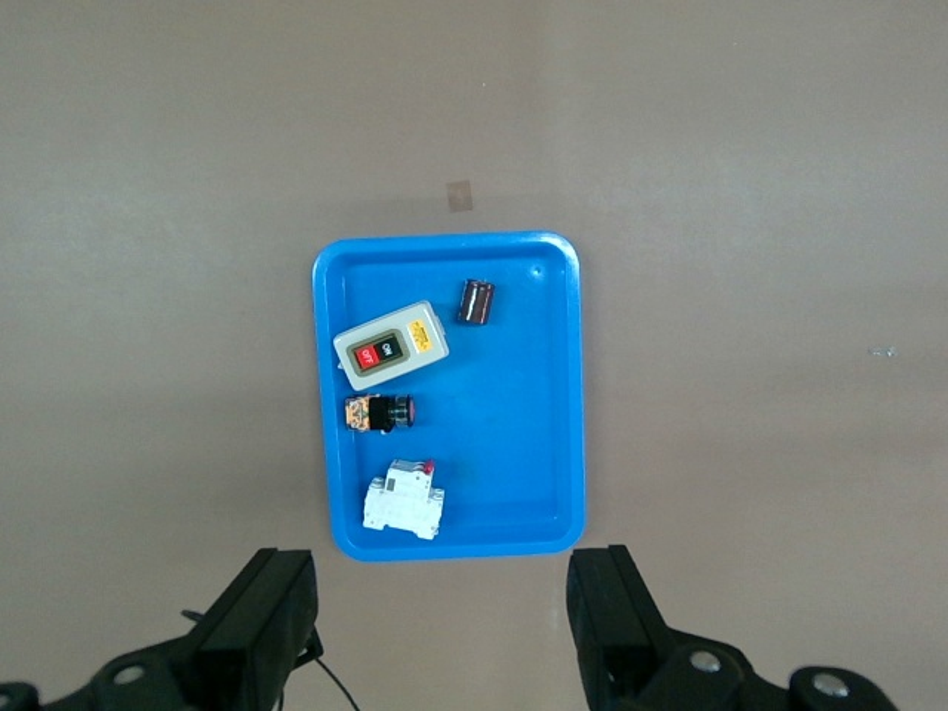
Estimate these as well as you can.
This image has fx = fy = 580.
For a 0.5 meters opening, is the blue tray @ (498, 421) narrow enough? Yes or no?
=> yes
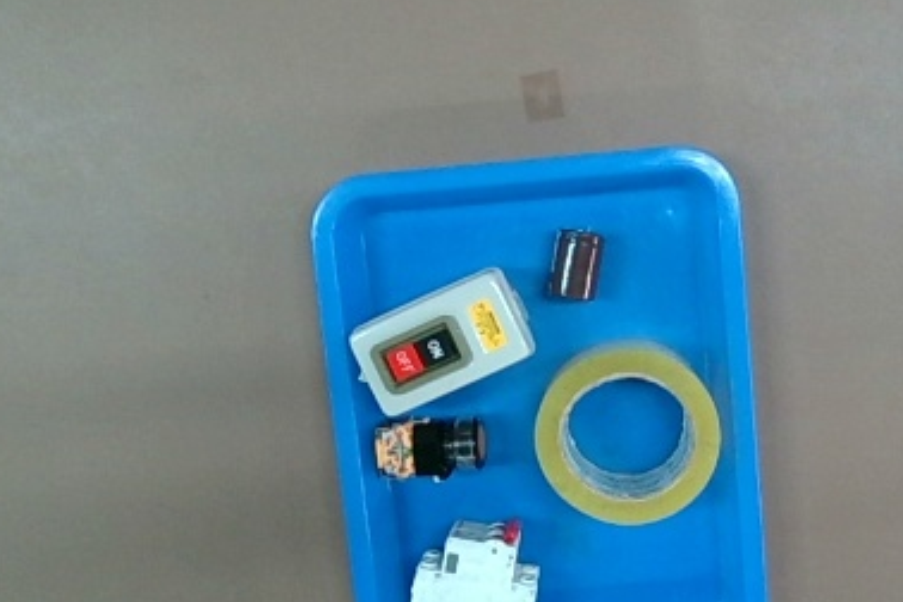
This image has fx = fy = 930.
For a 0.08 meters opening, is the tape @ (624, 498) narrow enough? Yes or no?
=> no
